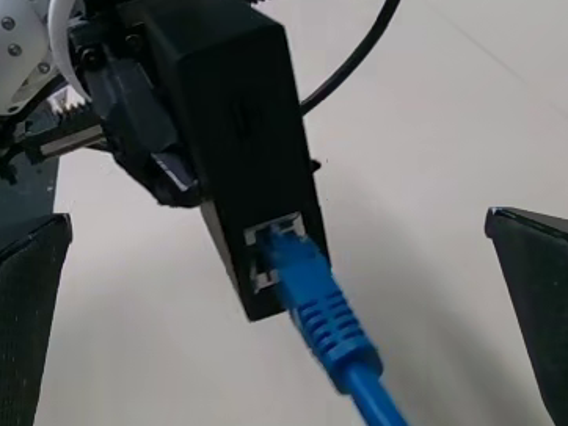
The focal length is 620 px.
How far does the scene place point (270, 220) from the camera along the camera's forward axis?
0.147 metres

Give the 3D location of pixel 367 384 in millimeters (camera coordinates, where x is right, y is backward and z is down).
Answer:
(14, -113, 30)

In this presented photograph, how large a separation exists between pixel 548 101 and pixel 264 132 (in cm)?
36.4

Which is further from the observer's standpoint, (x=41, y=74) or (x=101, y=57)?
(x=41, y=74)

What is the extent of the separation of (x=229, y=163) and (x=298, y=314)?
0.118ft

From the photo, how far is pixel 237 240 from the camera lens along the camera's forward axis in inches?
5.78

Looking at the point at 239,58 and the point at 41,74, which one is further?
the point at 41,74

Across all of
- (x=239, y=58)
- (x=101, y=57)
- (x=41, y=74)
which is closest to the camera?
(x=239, y=58)

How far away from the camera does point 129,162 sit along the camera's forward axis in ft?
0.532

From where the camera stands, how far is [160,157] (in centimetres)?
15.4

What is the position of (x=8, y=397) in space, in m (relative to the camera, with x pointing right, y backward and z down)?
(-0.033, -0.072, 0.022)

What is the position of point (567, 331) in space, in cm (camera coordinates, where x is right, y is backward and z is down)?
(3.7, -8.6, 1.5)

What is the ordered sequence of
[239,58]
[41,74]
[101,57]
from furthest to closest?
[41,74] → [101,57] → [239,58]

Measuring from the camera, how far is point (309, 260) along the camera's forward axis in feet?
0.460

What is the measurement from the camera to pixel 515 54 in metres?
0.491

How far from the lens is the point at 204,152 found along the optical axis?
0.135 metres

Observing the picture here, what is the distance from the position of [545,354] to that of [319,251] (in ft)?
0.193

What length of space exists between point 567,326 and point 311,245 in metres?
0.066

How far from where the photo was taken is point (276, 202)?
14.5cm

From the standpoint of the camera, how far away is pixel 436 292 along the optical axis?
35.6 centimetres

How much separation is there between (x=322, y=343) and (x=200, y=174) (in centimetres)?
4.8
